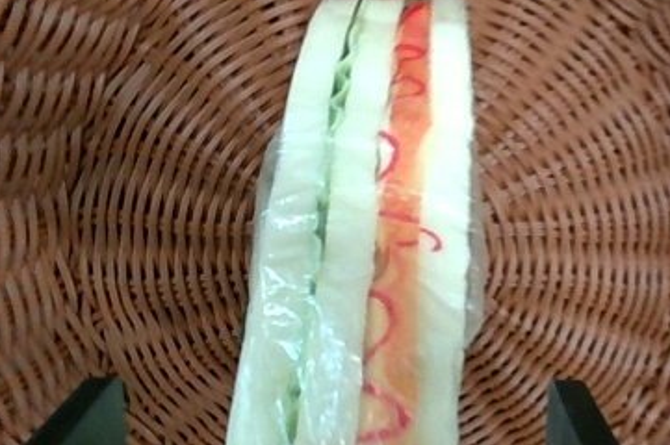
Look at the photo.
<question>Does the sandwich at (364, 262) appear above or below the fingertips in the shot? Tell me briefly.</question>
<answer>The sandwich at (364, 262) appears above the fingertips in the shot.</answer>
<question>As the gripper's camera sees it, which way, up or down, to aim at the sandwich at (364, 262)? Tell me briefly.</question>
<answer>Up, in its own frame.</answer>
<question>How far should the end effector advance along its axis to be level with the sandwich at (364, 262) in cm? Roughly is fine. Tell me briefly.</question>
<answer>Still 1 centimeter.</answer>
